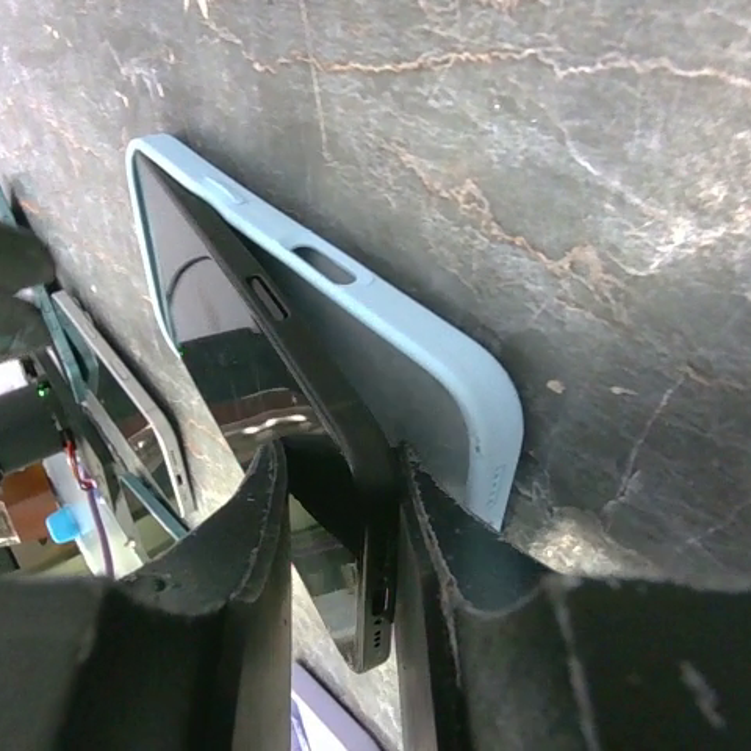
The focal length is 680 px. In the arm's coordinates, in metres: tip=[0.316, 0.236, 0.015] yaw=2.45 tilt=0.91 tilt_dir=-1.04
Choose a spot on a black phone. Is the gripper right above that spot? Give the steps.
Black phone: pixel (279, 395)
Spot straight below the gripper: (400, 425)
Error right in the image ≈ -0.013 m
Error up in the image ≈ 0.013 m
Image right, in the arm's axes = (cos(yaw), sin(yaw)) = (cos(2.45), sin(2.45)) = (-0.770, 0.638)
Image up, in the arm's axes = (-sin(yaw), cos(yaw)) = (-0.638, -0.770)
Move = error right × image right + error up × image up = -0.013 × (-0.770, 0.638) + 0.013 × (-0.638, -0.770) = (0.002, -0.018) m
Goal = tip + move = (0.316, 0.236) + (0.002, -0.018) = (0.318, 0.218) m
Distance to move = √(0.002² + (-0.018)²) = 0.018 m
Lined up (within 0.02 m)? 0.018 < 0.02, so yes
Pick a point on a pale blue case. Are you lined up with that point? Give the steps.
Pale blue case: pixel (445, 406)
Spot straight below the gripper: (400, 425)
Error right in the image ≈ 0.026 m
Error up in the image ≈ 0.028 m
Image right, in the arm's axes = (cos(yaw), sin(yaw)) = (cos(2.45), sin(2.45)) = (-0.770, 0.638)
Image up, in the arm's axes = (-sin(yaw), cos(yaw)) = (-0.638, -0.770)
Move = error right × image right + error up × image up = 0.026 × (-0.770, 0.638) + 0.028 × (-0.638, -0.770) = (-0.038, -0.005) m
Goal = tip + move = (0.316, 0.236) + (-0.038, -0.005) = (0.278, 0.231) m
Distance to move = √((-0.038)² + (-0.005)²) = 0.038 m
Lined up (within 0.02 m)? 0.038 ≥ 0.02, so no
